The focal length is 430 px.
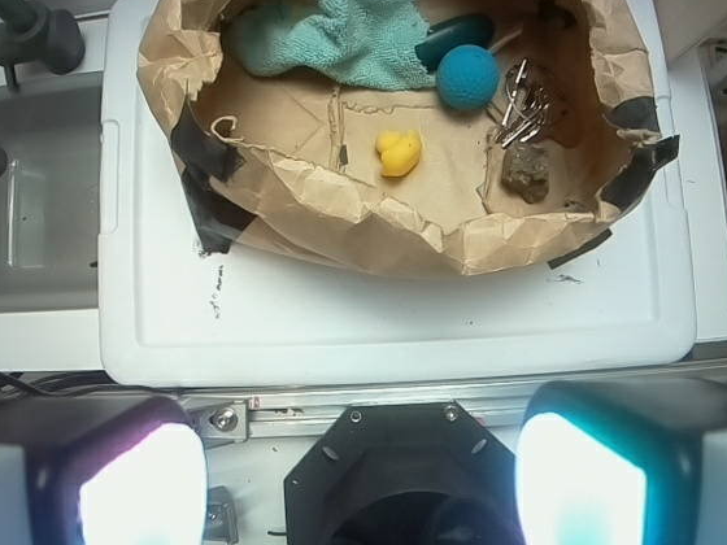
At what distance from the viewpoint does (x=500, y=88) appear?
0.306m

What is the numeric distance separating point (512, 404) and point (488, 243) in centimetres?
15.6

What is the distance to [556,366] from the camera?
30.7 centimetres

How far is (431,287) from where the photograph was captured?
1.007 ft

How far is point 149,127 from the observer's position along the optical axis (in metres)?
0.308

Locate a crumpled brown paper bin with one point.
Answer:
(342, 221)

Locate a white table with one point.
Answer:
[408,310]

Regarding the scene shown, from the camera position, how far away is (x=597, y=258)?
0.315 metres

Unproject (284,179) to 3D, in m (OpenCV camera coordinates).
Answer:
(-0.035, -0.042, 0.193)

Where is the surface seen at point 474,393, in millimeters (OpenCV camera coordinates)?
(79, 86, 306)

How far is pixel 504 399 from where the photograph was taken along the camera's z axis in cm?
30.6

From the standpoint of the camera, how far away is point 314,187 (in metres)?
0.193

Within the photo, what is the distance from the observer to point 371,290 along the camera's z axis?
30.6cm

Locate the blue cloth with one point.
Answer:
(336, 27)
